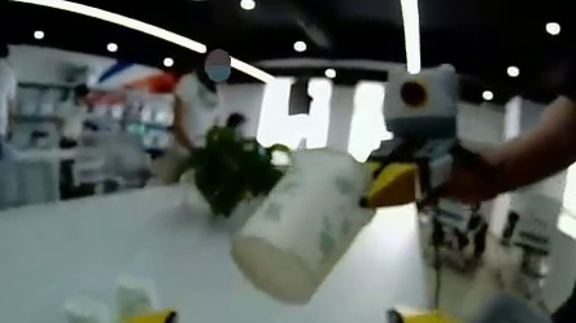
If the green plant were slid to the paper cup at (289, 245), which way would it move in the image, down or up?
down
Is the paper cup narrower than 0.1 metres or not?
yes
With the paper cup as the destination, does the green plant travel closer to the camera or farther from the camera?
closer
